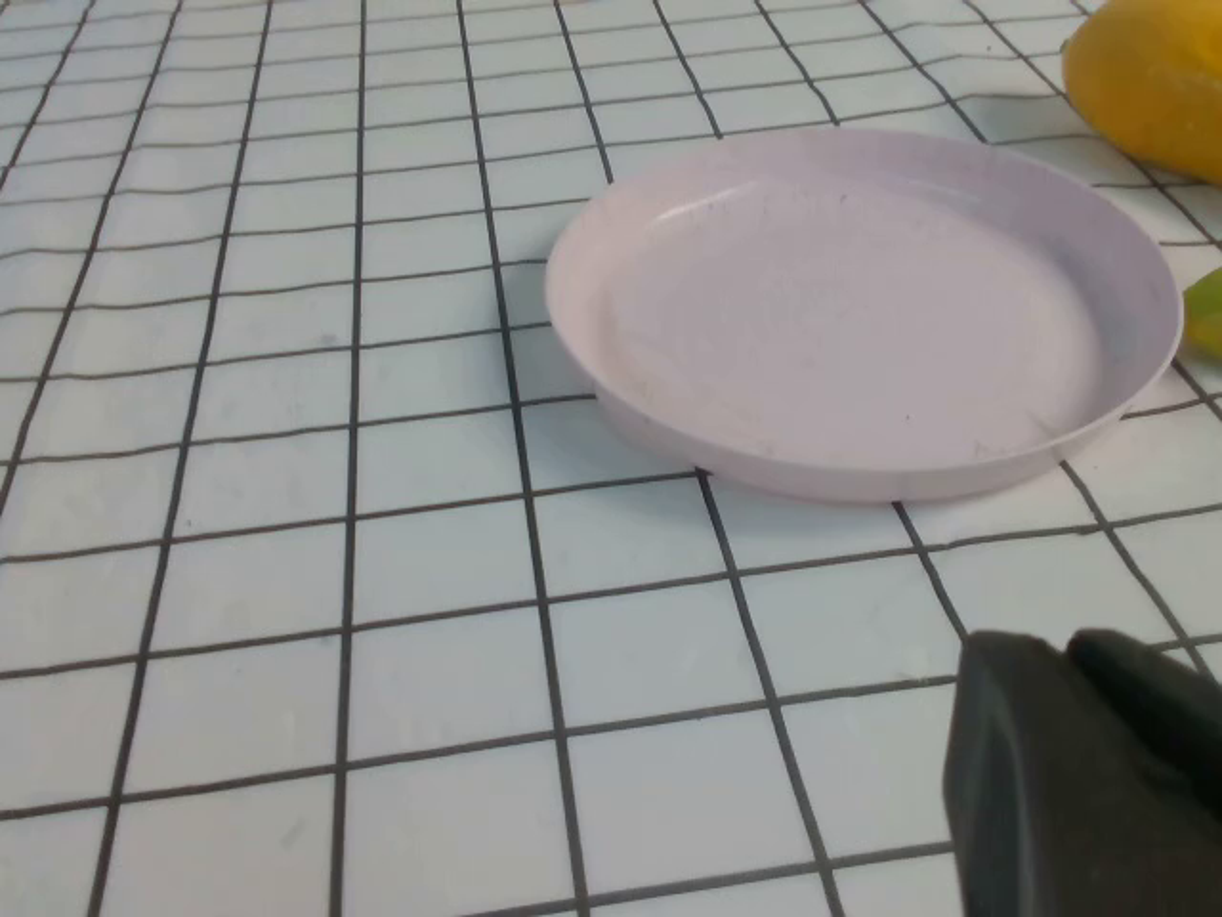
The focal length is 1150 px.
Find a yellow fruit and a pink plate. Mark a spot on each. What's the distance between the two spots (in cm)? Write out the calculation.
Yellow fruit: pixel (1142, 62), depth ≈ 39.5 cm
Pink plate: pixel (812, 314), depth ≈ 36.0 cm
Gap in the image plane ≈ 14.8 cm
Depth gap = 39.5 − 36.0 = 3.5 cm
Total distance = √(gap in the image plane² + depth gap²) = √(14.8² + 3.5²) = 15.2 cm
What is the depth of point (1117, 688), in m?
0.097
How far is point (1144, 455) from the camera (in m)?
0.309
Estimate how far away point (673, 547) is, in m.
0.293
